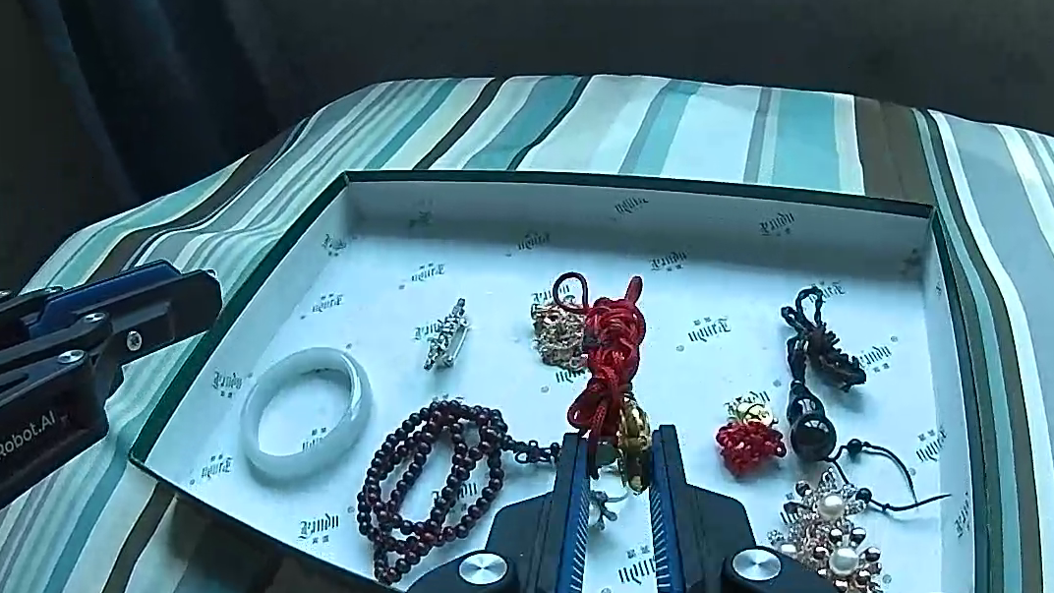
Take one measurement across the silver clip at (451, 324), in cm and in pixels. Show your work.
Actual size ≈ 3.7 cm
Edge pixels: (429, 370), (464, 299)
Size in the image = √((464 - 429)² + (370 - 299)²) = 79 px
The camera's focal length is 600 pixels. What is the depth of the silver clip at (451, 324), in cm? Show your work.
Depth = focal length × actual size / size in the image = 600 × 3.7 / 79 = 28.1 cm
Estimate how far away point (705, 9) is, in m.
0.64
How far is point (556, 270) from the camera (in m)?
0.30
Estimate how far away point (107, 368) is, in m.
0.11
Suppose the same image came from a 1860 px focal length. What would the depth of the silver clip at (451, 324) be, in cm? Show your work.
Depth = focal length × actual size / size in the image = 1860 × 3.7 / 79 = 87.1 cm
